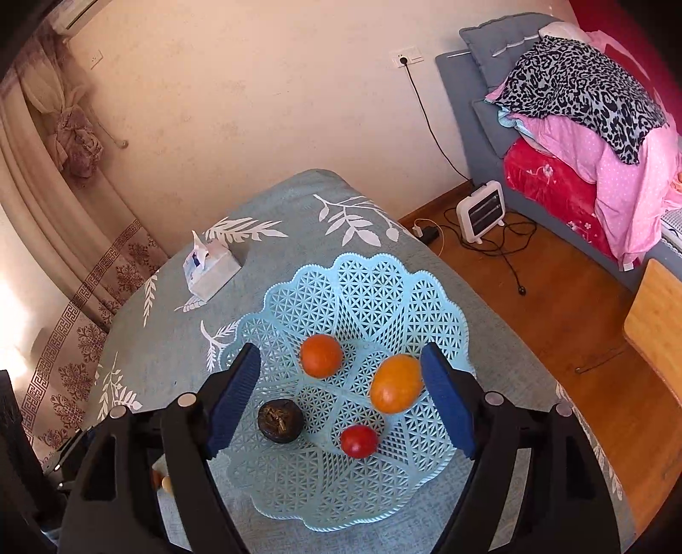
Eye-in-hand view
<question>Give me the depth of the point at 333,465.
(A) 5.5 cm
(B) 16.6 cm
(C) 7.9 cm
(D) 11.5 cm</question>
<answer>B</answer>
<question>Give me the depth of the point at 138,202.
(A) 62.2 cm
(B) 40.9 cm
(C) 94.8 cm
(D) 26.8 cm</question>
<answer>C</answer>
<question>Give me the depth of the point at 287,405.
(A) 20.1 cm
(B) 10.6 cm</question>
<answer>A</answer>
<question>Give me the depth of the point at 502,289.
(A) 736.9 cm
(B) 188.2 cm
(C) 95.1 cm
(D) 372.4 cm</question>
<answer>C</answer>
<question>Give me the depth of the point at 446,162.
(A) 202.7 cm
(B) 476.0 cm
(C) 310.6 cm
(D) 132.3 cm</question>
<answer>D</answer>
